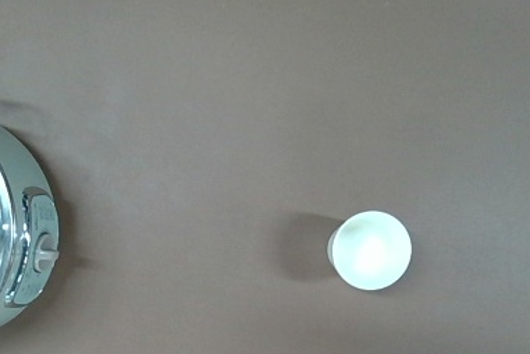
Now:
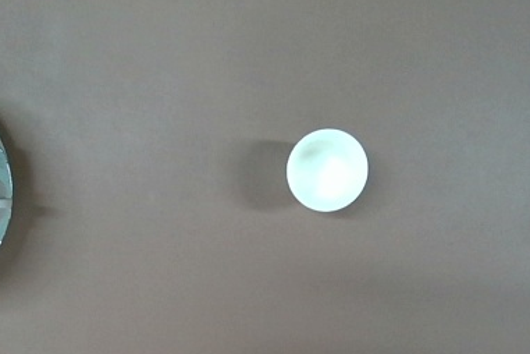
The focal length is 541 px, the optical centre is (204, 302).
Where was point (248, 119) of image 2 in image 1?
[293, 191]
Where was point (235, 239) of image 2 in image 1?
[270, 305]
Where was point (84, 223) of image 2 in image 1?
[122, 278]
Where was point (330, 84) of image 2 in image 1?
[374, 165]
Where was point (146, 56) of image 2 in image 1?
[200, 124]
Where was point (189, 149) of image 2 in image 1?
[233, 215]
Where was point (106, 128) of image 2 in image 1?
[154, 188]
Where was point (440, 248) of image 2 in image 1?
[470, 331]
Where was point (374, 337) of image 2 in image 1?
out of view
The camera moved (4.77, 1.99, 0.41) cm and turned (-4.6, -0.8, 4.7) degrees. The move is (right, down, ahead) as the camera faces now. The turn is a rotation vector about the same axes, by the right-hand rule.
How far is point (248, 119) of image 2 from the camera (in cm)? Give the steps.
In image 1: (293, 191)
Lens distortion: small
With the camera's turn undone = (293, 191) rotated by (4.6, 0.8, -4.7) degrees = (291, 137)
Parallax in x = 291 - 248 = 43 px
Pixels from centre = 291 - 204 = 87 px
Depth = (focal length * move right - pixels from centre * move ahead) / parallax = (541 * 4.77 - 87 * 0.41) / 43 = (2580.57 - 35.67) / 43 = 2544.9 / 43 = 59.2 cm
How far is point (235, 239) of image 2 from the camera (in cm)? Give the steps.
In image 1: (270, 305)
Lens distortion: small
With the camera's turn undone = (270, 305) rotated by (4.6, 0.8, -4.7) degrees = (276, 256)
Parallax in x = 276 - 235 = 41 px
Pixels from centre = 276 - 204 = 72 px
Depth = (focal length * move right - pixels from centre * move ahead) / parallax = (541 * 4.77 - 72 * 0.41) / 41 = (2580.57 - 29.52) / 41 = 2551.05 / 41 = 62.2 cm
